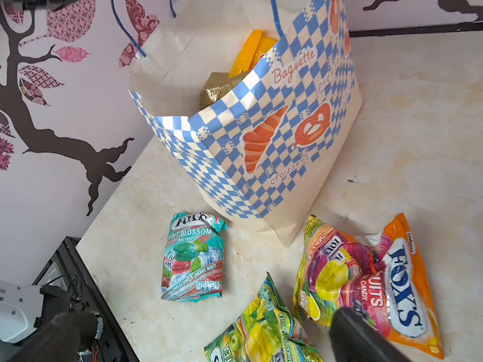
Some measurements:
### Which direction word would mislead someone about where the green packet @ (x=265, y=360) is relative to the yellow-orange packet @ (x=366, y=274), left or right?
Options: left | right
right

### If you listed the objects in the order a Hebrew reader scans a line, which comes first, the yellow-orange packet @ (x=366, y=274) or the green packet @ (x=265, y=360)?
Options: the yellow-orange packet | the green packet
the yellow-orange packet

